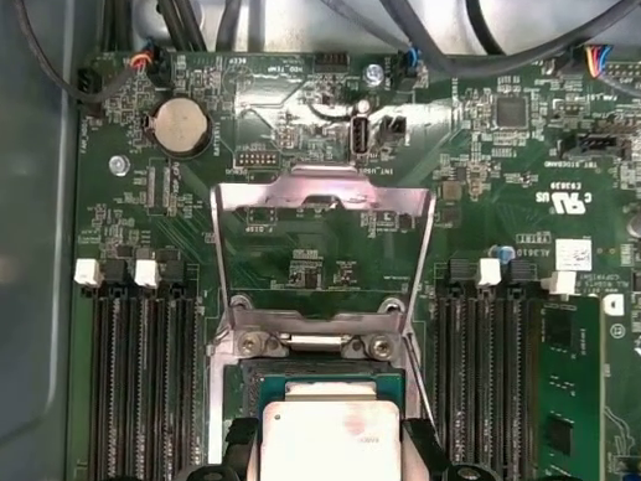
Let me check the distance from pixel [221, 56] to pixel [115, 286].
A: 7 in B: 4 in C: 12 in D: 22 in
B
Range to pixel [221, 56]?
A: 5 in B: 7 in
B
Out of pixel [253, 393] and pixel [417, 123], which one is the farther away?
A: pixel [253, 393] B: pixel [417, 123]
B
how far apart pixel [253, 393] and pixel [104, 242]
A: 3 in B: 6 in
A
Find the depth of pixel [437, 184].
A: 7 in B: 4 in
A
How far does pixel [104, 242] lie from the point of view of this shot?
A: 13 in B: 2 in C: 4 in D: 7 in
D
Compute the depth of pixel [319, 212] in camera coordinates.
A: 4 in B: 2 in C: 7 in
C
